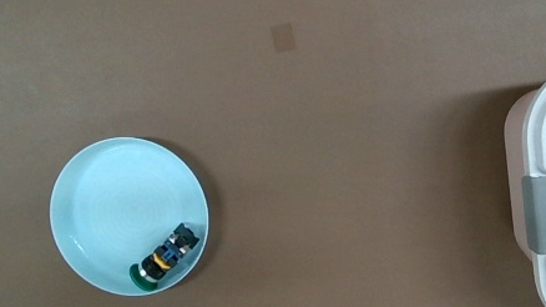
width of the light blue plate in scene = 18.4 cm.
